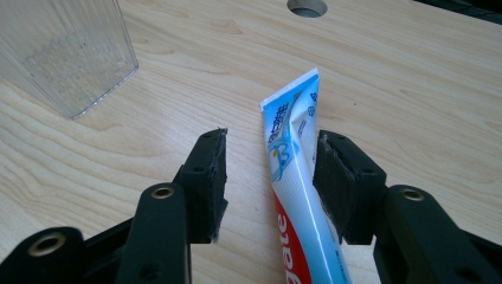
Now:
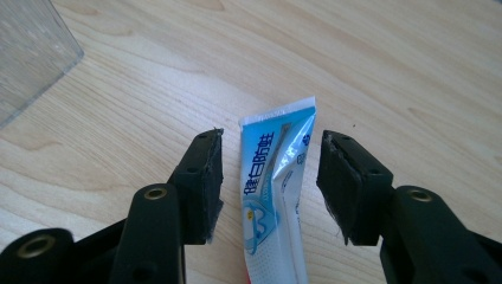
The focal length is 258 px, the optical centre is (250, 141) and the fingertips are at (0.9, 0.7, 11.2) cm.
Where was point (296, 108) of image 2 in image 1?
[304, 79]
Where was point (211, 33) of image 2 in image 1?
[233, 48]
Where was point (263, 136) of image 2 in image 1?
[280, 107]
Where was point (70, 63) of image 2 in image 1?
[129, 72]
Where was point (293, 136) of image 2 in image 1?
[303, 98]
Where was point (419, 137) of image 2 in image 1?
[413, 110]
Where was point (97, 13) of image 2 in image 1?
[148, 41]
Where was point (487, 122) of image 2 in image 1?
[472, 97]
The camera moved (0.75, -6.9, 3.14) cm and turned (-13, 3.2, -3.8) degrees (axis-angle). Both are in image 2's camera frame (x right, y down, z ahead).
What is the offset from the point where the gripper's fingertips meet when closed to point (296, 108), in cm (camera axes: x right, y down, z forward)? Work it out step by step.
Same point in image 1: (304, 79)
Lens distortion: small
Corrected for the turn = (304, 79) rotated by (13, -3.2, 3.8) degrees = (299, 17)
Shift in y = 17 − 108 = -91 px
Pixels from centre = 17 − 141 = -124 px
Depth = (focal length × move down − pixels from centre × move ahead) ÷ shift = (258 × (-6.9) − (-124) × 3.14) ÷ (-91) = (-1780.2 − (-389.36)) ÷ (-91) = -1390.84 ÷ (-91) = 15.3 cm
Right of the camera = (x − centre x) × depth ÷ focal length = (296 − 250) × 15.3 ÷ 258 = 2.7 cm
Down from the camera = (y − centre y) × depth ÷ focal length = (108 − 141) × 15.3 ÷ 258 = -2.0 cm
Offset = (right, down, depth) − fingertips = (2.7, -2.0, 15.3) − (0.9, 0.7, 11.2) = (1.8, -2.7, 4.1) cm
Is that point where the fingertips would close? no
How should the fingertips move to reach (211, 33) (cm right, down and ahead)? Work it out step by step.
Same point in image 1: (233, 48)
Lens distortion: small
Corrected for the turn = (233, 48) rotated by (13, -3.2, 3.8) degrees = (225, -28)
Shift in y = -28 − 33 = -61 px
Pixels from centre = -28 − 141 = -169 px
Depth = (focal length × move down − pixels from centre × move ahead) ÷ shift = (258 × (-6.9) − (-169) × 3.14) ÷ (-61) = (-1780.2 − (-530.66)) ÷ (-61) = -1249.54 ÷ (-61) = 20.5 cm
Right of the camera = (x − centre x) × depth ÷ focal length = (211 − 250) × 20.5 ÷ 258 = -3.1 cm
Down from the camera = (y − centre y) × depth ÷ focal length = (33 − 141) × 20.5 ÷ 258 = -8.6 cm
Offset = (right, down, depth) − fingertips = (-3.1, -8.6, 20.5) − (0.9, 0.7, 11.2) = (-4.0, -9.3, 9.3) cm
Is that point where the fingertips would close? no
